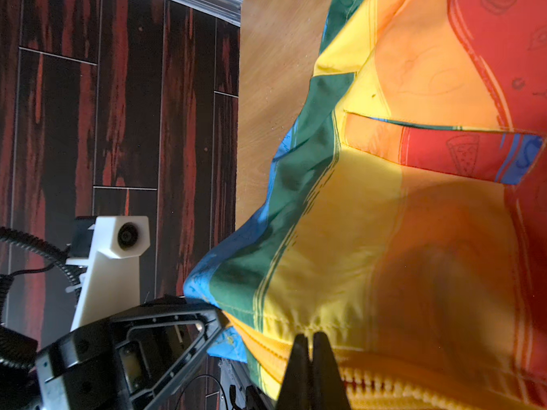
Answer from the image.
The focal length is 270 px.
Assess if the spot at pixel [514, 281] is at a larger distance from the camera than the spot at pixel [487, 123]. Write 1 for yes and 0 for no. Answer: 0
Work out how far the spot at pixel [91, 88] is from the camera's viewpoint. (Unit: inches) Roughly is fine. Answer: 23
I want to know how far the spot at pixel [324, 46] is from the camera. (Unit: inches) Roughly is fine. Answer: 9
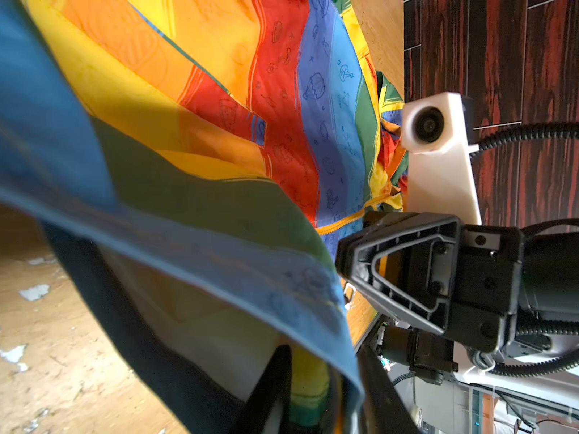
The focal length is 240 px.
Assess if the spot at pixel [339, 52] is at a larger distance from the camera than the spot at pixel [515, 65]. Write 1 for yes and 0 for no. Answer: 0
Work out how far the spot at pixel [426, 130] is from the camera's viewpoint. (Unit: inches) Roughly is fine. Answer: 6
I want to know how far the spot at pixel [277, 65] is from the camera. (Unit: inches) Roughly is fine. Answer: 8
